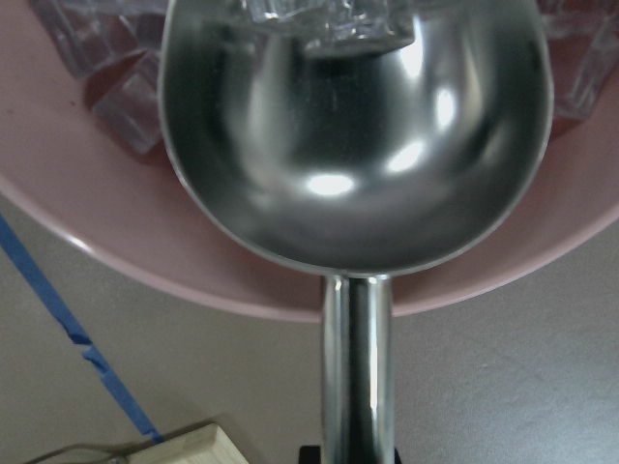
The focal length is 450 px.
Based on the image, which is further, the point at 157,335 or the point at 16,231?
the point at 157,335

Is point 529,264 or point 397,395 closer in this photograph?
point 529,264

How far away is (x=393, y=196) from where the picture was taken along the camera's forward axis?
12.5cm

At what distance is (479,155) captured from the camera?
0.123 meters

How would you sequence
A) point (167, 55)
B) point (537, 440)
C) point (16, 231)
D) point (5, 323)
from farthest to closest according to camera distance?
point (537, 440) > point (5, 323) > point (16, 231) > point (167, 55)

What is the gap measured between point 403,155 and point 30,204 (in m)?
0.096

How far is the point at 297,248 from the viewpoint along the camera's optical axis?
117mm

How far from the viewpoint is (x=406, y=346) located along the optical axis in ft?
0.835

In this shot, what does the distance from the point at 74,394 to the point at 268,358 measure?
0.116 metres

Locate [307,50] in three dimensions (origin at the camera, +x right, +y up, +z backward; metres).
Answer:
(-0.001, 0.050, -0.123)

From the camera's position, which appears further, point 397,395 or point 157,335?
point 397,395

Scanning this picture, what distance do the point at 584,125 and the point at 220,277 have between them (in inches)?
4.52

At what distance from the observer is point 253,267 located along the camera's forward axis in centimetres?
13.0

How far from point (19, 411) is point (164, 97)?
24.6 centimetres

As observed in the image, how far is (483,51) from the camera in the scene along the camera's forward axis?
120 millimetres

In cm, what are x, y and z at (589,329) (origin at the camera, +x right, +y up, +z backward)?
(15.9, -5.6, -25.4)

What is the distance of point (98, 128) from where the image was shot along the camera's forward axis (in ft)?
0.433

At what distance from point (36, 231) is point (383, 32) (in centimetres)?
18.6

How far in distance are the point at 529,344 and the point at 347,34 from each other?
215mm

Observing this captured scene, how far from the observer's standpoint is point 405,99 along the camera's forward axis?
0.125 meters

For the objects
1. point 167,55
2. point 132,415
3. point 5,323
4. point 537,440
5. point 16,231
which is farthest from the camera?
point 537,440

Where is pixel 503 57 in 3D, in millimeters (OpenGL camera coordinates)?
(51, 46, -119)

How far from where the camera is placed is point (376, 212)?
123 mm
